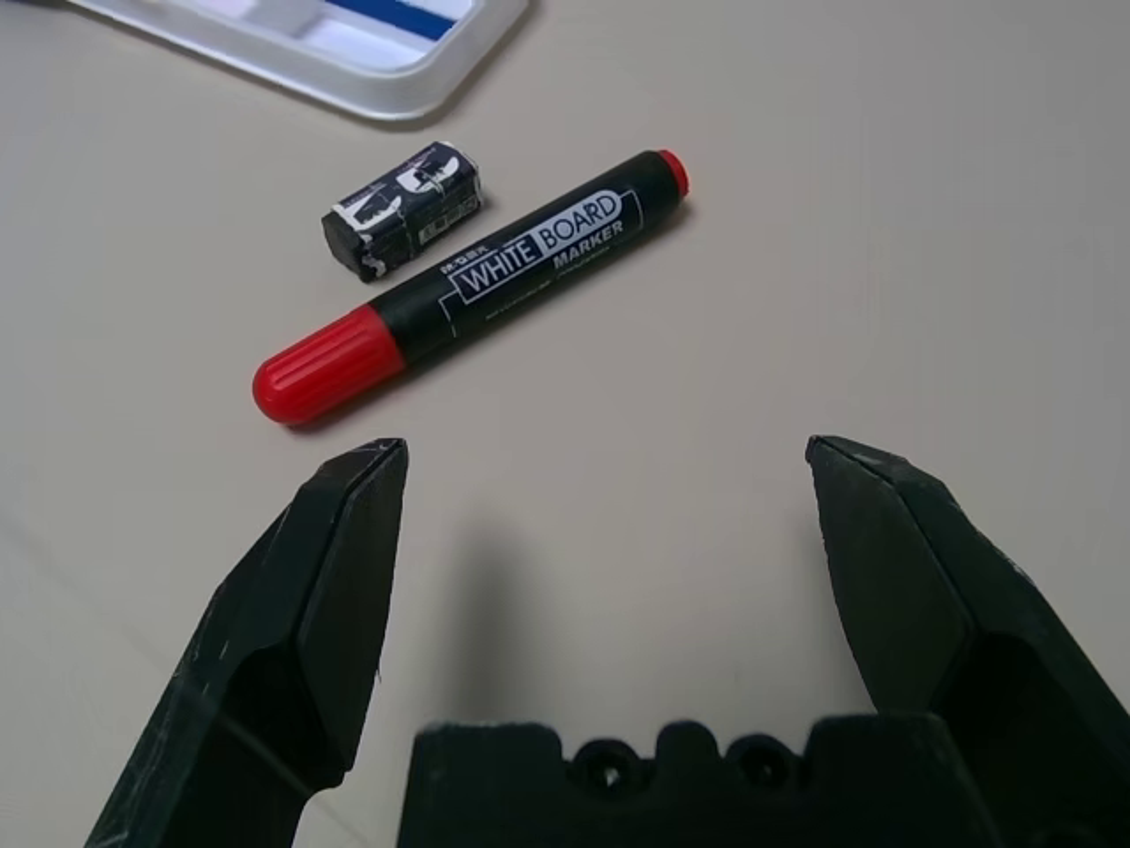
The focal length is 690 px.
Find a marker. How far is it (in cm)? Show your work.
Location: (449, 304)
Edges: (259, 407), (688, 175)
Span in the image = sqrt((688 - 259)^2 + (407 - 175)^2) = 488 px
Real span: about 12.4 cm
Depth = focal length * real span / span in the image = 690 * 12.4 / 488 = 17.5 cm
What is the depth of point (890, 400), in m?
0.175
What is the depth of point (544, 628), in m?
0.146
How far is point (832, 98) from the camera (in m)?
0.228
